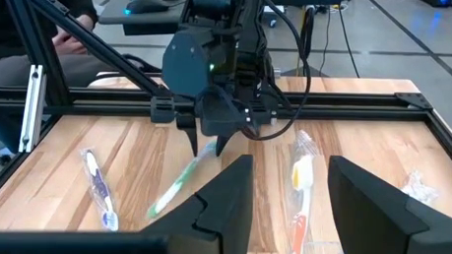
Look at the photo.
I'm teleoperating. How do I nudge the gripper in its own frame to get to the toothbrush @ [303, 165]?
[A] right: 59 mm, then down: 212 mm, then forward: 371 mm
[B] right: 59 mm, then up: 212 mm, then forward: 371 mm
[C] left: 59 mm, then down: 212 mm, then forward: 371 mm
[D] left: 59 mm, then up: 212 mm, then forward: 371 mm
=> [A] right: 59 mm, then down: 212 mm, then forward: 371 mm
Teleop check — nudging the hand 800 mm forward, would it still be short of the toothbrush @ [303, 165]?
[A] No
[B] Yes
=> [A] No
